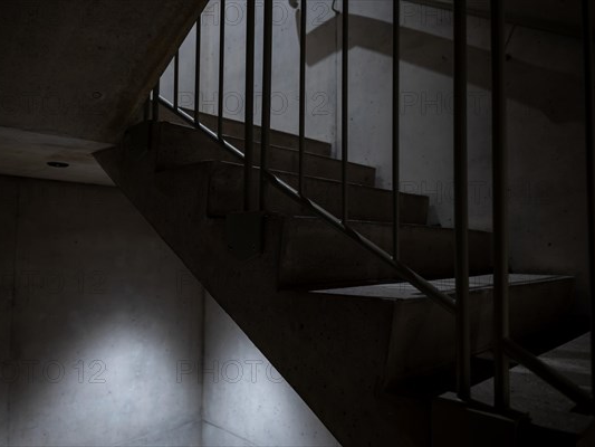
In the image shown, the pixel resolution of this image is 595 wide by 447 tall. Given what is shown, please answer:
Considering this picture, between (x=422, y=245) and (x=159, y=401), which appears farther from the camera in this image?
(x=159, y=401)

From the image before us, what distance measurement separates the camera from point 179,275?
3456mm

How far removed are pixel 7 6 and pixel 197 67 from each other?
570 mm

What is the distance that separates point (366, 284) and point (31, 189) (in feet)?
8.10

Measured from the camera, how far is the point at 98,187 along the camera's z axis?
308 centimetres

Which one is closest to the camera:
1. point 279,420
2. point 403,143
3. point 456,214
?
point 456,214

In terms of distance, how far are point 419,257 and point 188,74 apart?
3299mm

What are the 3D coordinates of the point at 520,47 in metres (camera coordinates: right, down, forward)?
(1.04, -0.82, 2.07)

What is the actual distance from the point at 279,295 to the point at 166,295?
8.39ft

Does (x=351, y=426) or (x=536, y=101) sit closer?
(x=351, y=426)

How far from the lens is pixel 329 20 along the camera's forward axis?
2931 mm

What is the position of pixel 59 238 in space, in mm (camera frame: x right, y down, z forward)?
(-1589, 101, 2892)

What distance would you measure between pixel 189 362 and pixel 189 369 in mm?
60

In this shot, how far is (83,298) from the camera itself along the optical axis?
2.98 metres

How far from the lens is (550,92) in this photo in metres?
1.98

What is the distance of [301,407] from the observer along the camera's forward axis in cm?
300

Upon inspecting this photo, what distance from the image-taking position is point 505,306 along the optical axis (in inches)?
29.6

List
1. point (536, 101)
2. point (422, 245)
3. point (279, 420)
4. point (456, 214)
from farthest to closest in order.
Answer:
point (279, 420) → point (536, 101) → point (422, 245) → point (456, 214)

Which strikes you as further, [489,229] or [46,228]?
[46,228]

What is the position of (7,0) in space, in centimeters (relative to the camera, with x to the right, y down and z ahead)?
(-79, -60, 117)

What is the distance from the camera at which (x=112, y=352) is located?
3.10m

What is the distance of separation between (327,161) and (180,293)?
192cm

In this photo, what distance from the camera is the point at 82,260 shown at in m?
2.98
